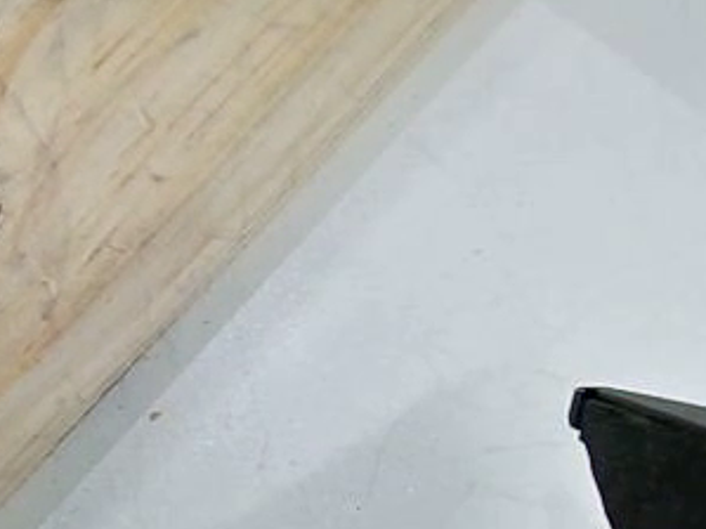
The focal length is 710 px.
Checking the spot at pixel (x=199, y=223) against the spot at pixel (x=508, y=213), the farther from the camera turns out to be the spot at pixel (x=508, y=213).
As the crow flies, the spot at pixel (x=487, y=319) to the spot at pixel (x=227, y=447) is 5 centimeters.
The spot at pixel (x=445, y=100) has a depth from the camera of 14 centimeters.
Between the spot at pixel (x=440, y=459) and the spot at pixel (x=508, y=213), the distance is 4 centimeters.
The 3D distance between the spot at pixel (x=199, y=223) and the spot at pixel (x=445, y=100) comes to 5 centimeters.
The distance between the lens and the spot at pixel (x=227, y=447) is 11 centimeters.
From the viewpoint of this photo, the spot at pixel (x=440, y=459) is 12 centimeters away.
